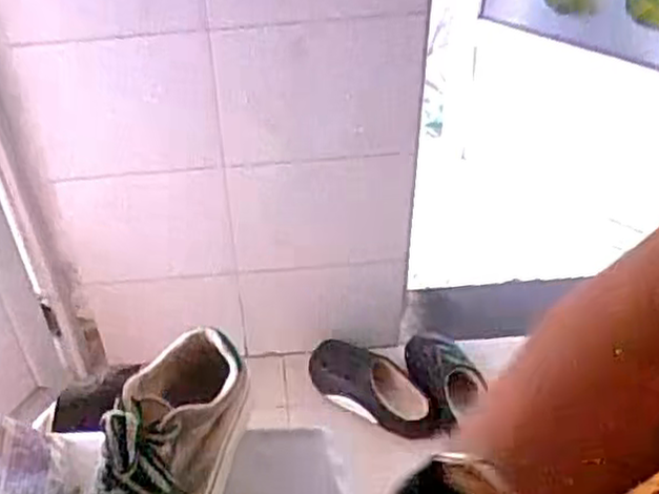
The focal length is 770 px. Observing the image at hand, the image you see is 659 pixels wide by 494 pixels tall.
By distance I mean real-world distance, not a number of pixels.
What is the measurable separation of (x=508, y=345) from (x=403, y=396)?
0.832ft

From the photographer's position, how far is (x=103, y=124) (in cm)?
126.2

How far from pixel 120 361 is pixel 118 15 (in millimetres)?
696

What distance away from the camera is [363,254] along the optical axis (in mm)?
1478

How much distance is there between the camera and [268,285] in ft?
4.83

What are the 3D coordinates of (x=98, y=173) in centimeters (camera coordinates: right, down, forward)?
(-40.4, -12.7, 132.2)

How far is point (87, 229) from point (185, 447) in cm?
90.5

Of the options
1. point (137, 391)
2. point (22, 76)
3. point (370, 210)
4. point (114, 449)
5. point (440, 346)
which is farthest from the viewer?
point (440, 346)

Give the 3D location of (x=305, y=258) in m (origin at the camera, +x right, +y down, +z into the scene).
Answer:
(-0.047, 0.021, 1.449)

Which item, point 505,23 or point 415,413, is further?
point 505,23

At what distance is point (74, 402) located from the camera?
1.51 metres

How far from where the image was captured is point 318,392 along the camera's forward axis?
4.948 ft

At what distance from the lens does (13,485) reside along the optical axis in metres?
0.52

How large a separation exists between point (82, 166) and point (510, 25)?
968 mm

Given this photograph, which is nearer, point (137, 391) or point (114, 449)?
point (114, 449)

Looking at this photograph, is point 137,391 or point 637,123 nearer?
point 137,391

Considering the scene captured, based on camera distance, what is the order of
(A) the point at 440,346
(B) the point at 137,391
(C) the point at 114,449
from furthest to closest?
(A) the point at 440,346
(B) the point at 137,391
(C) the point at 114,449

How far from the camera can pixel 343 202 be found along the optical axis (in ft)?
4.54

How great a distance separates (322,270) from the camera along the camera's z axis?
1.48 m

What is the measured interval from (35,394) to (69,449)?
93.1 centimetres

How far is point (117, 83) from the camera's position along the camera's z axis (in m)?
1.22

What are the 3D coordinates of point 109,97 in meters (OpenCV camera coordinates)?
(-0.357, -0.243, 1.237)

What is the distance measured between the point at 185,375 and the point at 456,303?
115.4 cm
